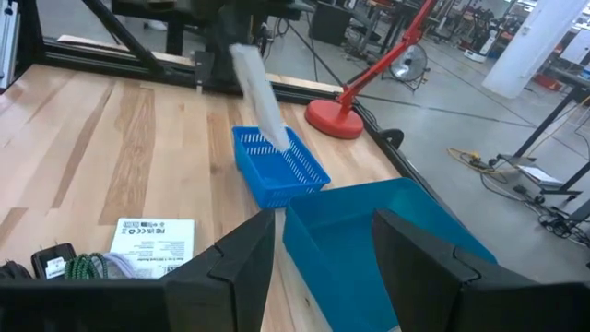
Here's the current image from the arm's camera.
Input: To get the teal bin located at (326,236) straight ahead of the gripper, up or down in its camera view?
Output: Shift down, then it points at the teal bin.
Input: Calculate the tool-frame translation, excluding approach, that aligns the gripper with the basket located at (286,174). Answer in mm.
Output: It's 29 millimeters to the left and 143 millimeters down.
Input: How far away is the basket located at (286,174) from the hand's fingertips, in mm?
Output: Close to 424 millimeters.
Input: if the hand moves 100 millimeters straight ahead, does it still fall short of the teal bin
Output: Yes
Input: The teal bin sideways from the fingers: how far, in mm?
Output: From here, 34 millimeters to the right.
